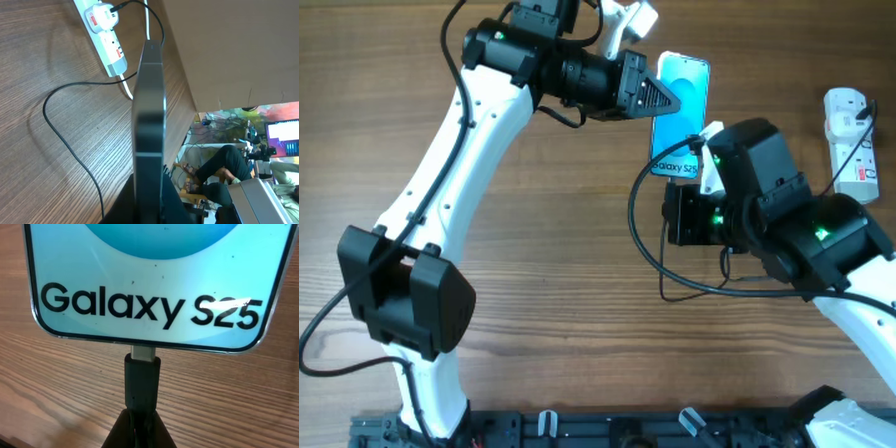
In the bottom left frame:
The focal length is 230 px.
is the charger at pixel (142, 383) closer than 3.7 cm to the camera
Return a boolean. false
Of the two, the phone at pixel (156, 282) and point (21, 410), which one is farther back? point (21, 410)
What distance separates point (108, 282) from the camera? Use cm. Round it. 6 cm
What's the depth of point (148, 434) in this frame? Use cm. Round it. 7 cm
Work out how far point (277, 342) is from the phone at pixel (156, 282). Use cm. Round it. 26 cm
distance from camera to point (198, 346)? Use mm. 68 mm
